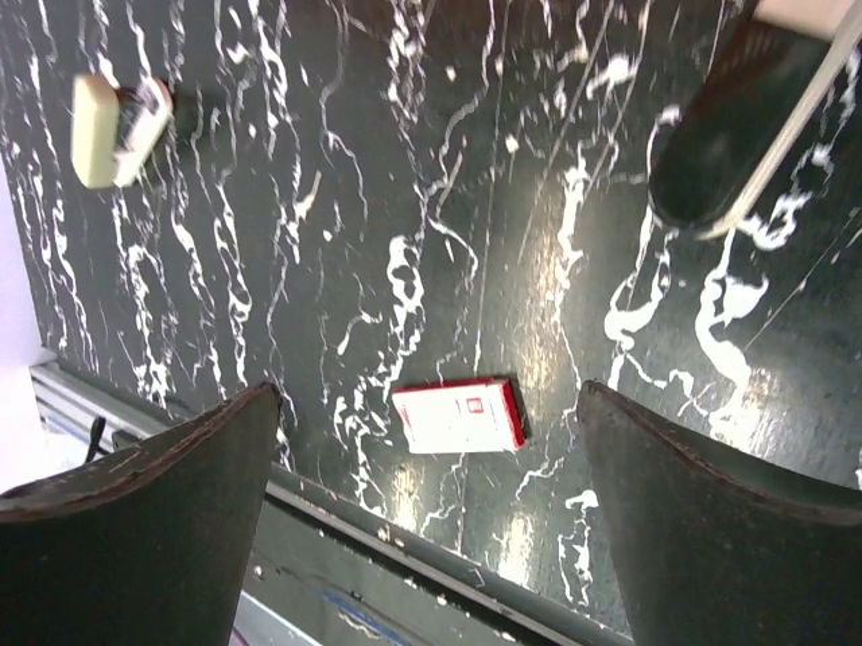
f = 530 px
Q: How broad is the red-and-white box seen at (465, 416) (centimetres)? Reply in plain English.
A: The physical width of the red-and-white box seen at (465, 416) comes out to 4.1 cm.
